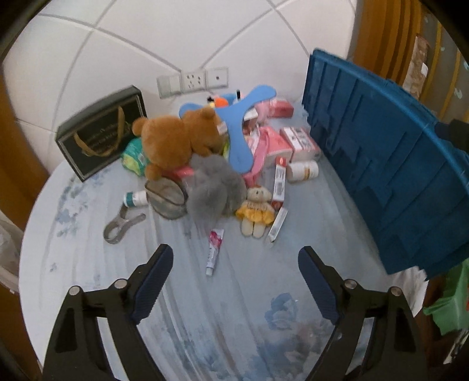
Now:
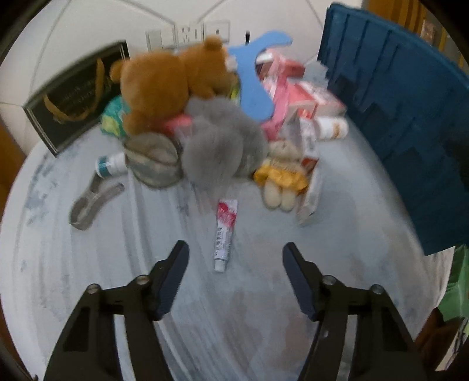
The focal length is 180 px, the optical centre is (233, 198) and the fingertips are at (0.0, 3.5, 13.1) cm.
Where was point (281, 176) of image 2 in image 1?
[253, 214]
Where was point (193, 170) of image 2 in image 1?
[193, 212]
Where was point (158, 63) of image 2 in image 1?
[169, 129]
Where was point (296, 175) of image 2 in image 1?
[265, 213]
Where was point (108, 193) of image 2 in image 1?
[134, 220]
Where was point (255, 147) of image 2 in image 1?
[235, 195]
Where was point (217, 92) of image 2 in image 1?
[212, 149]
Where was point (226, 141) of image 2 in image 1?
[214, 194]
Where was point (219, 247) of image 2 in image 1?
[209, 260]
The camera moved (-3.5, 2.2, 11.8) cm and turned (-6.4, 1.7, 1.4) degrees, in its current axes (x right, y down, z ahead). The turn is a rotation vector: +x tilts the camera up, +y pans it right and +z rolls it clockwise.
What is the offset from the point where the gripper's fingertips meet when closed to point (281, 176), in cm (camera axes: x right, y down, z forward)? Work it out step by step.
In image 1: (253, 214)
Lens distortion: small
Corrected for the turn = (253, 214) rotated by (6.4, -1.7, -1.4) degrees = (248, 193)
Parallax in x = 248 − 281 = -33 px
Pixels from centre = 248 − 233 = 15 px
Depth = (focal length × move right − pixels from centre × move ahead) / parallax = (180 × (-3.5) − 15 × 11.8) / (-33) = (-630 − 177) / (-33) = -807 / (-33) = 24.5 cm
Right of the camera = (x − centre x) × depth / focal length = (281 − 233) × 24.5 / 180 = 6.5 cm
Down from the camera = (y − centre y) × depth / focal length = (176 − 198) × 24.5 / 180 = -3.0 cm
Offset = (right, down, depth) − fingertips = (6.5, -3.0, 24.5) − (0.0, 3.5, 13.1) = (6.5, -6.5, 11.4) cm
Would closing now pinch that exact spot? no
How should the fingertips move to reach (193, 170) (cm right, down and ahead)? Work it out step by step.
In image 1: (193, 212)
Lens distortion: too large to triangulate
Depth ≈ 19.2 cm
Right of the camera ≈ -4.5 cm
Down from the camera ≈ -3.1 cm
Offset = (right, down, depth) − fingertips = (-4.5, -3.1, 19.2) − (0.0, 3.5, 13.1) = (-4.5, -6.6, 6.1) cm
Would closing now pinch that exact spot? no
